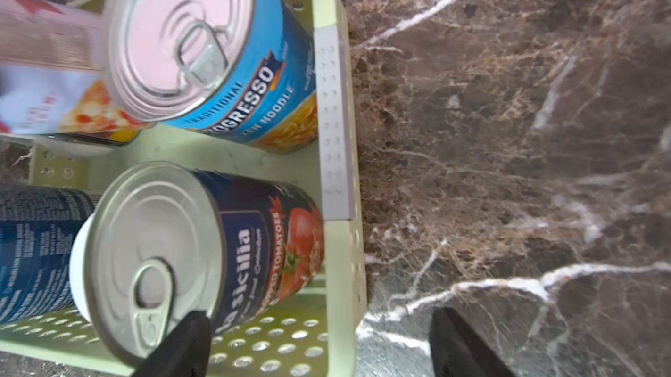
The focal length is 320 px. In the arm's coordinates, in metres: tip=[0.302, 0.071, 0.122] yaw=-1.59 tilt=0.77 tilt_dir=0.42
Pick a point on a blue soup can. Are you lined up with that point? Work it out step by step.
Blue soup can: pixel (238, 61)
Where the gripper would land if it went straight down: (345, 307)
Gap right in the image ≈ -0.033 m
Gap up in the image ≈ 0.086 m
Image right, in the arm's axes = (cos(yaw), sin(yaw)) = (cos(-1.59), sin(-1.59)) = (-0.019, -1.000)
Image up, in the arm's axes = (-sin(yaw), cos(yaw)) = (1.000, -0.019)
Move = gap right × image right + gap up × image up = -0.033 × (-0.019, -1.000) + 0.086 × (1.000, -0.019) = (0.087, 0.031) m
New position = tip + move = (0.302, 0.071) + (0.087, 0.031) = (0.389, 0.102) m
Distance to move = √(0.087² + 0.031²) = 0.092 m
Lined up (within 0.02 m)? 0.092 ≥ 0.02, so no
